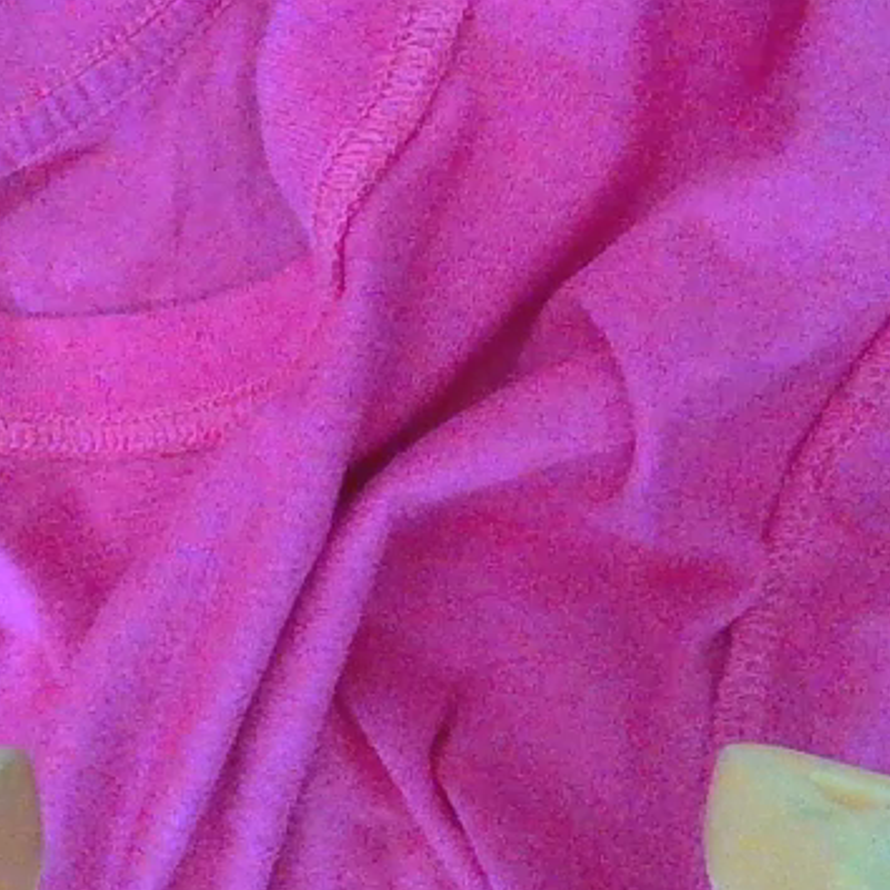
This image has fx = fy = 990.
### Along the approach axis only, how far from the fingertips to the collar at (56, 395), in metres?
0.10

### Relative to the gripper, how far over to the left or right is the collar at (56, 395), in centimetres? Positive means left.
6

